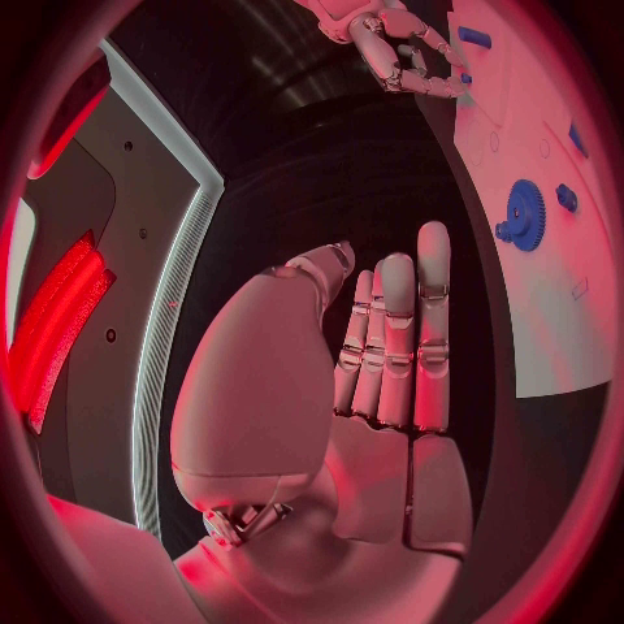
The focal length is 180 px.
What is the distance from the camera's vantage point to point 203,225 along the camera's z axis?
1314 millimetres

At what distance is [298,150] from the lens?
43.65 inches

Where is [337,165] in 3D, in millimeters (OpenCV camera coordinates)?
(137, -703, 914)

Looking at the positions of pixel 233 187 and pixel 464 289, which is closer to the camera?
pixel 464 289

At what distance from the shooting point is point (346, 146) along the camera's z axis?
0.937m

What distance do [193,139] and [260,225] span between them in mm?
1147

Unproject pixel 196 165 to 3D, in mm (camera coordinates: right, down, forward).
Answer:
(-1089, -1092, 1205)

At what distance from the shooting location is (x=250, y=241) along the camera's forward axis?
1.025m

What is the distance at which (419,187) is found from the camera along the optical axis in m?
0.691

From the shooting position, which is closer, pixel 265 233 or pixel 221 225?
pixel 265 233

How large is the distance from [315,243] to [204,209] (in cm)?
120.9

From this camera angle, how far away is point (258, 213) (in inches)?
42.19

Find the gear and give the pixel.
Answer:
(523, 215)

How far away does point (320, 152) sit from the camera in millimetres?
1006

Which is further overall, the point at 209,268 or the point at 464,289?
the point at 209,268

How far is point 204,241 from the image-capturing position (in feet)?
4.229

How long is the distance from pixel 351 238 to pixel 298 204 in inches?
15.46

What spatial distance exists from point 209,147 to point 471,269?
2047mm
